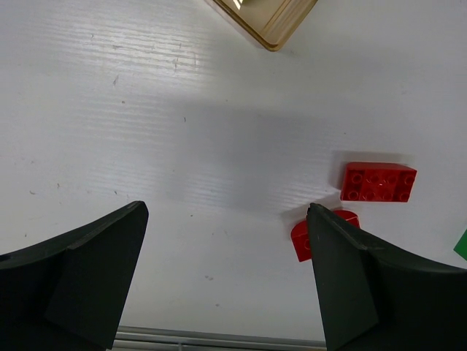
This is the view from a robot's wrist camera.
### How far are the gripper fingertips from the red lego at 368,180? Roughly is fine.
Close to 6 in.

